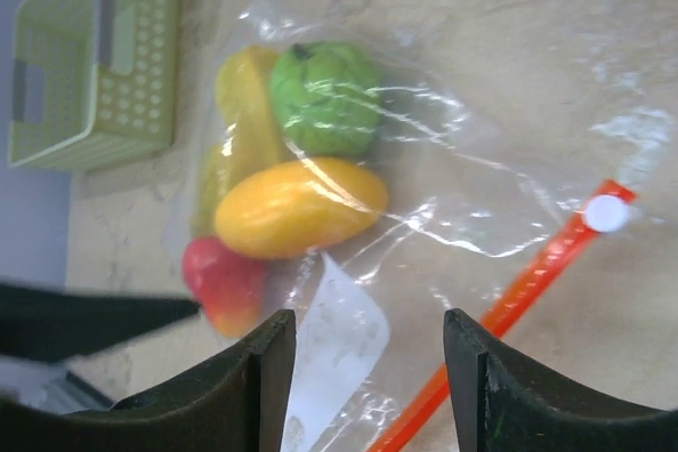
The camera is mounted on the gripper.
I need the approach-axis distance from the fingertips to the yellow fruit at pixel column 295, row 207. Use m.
0.115
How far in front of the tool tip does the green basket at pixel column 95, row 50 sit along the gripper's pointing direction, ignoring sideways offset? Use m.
0.327
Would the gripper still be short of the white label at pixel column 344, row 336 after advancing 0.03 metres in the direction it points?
yes
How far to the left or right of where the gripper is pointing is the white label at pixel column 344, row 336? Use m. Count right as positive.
-0.015
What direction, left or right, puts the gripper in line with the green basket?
left
